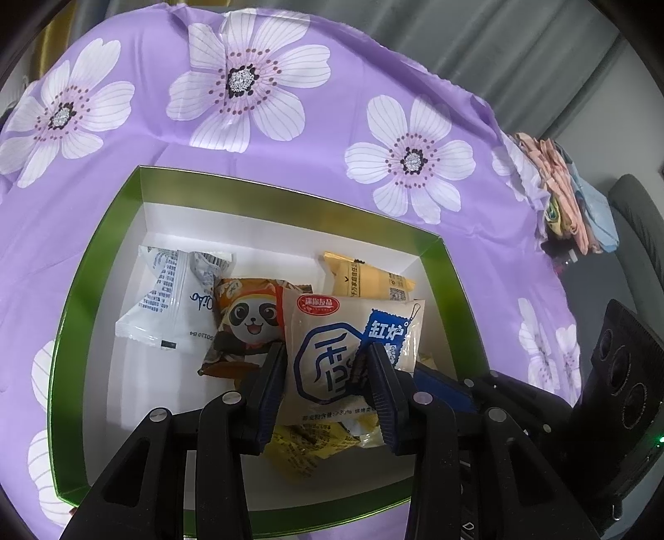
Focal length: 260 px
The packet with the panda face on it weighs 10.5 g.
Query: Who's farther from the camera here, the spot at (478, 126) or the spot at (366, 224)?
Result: The spot at (478, 126)
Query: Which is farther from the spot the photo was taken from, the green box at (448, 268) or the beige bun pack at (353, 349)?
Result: The green box
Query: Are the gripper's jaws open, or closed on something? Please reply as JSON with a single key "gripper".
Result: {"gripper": "closed on a packet"}
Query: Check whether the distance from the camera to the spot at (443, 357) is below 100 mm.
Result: Nope
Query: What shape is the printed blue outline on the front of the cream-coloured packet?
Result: It is an octagon-like outline.
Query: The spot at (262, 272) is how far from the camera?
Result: 205 mm
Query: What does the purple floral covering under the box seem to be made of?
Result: It seems to be made of fabric.
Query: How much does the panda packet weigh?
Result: 10.5 g
